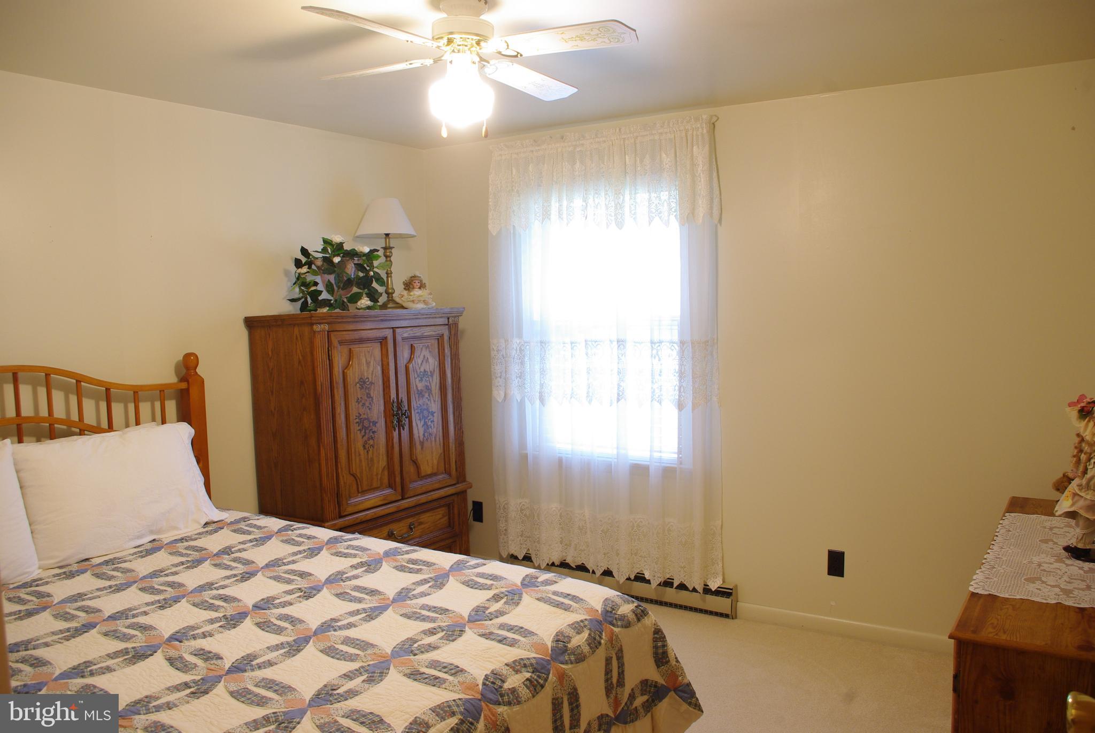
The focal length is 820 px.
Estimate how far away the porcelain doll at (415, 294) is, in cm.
381.9
